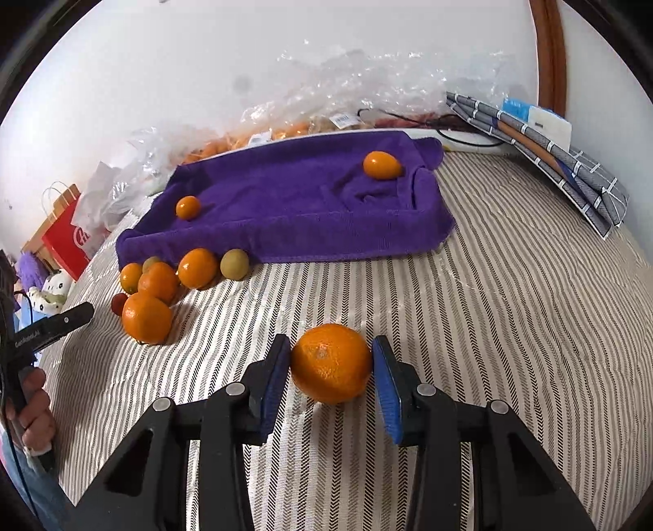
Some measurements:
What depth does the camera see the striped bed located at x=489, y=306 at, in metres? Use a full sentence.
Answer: The striped bed located at x=489, y=306 sits 0.141 meters from the camera.
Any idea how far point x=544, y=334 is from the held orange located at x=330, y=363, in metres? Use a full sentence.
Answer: As the crow flies, point x=544, y=334 to the held orange located at x=330, y=363 is 0.142 meters.
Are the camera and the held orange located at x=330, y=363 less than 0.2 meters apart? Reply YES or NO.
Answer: YES
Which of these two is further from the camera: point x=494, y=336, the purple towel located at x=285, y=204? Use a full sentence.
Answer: Between point x=494, y=336 and the purple towel located at x=285, y=204, the more distant from the lens is the purple towel located at x=285, y=204.
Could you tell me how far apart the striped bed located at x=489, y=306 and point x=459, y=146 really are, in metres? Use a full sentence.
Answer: The distance separating the striped bed located at x=489, y=306 and point x=459, y=146 is roughly 0.272 meters.
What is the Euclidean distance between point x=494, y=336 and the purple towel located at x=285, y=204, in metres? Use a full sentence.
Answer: The purple towel located at x=285, y=204 lies at a distance from point x=494, y=336 of about 0.225 meters.
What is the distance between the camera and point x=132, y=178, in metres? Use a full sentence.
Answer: The camera's distance to point x=132, y=178 comes out to 0.315 meters.
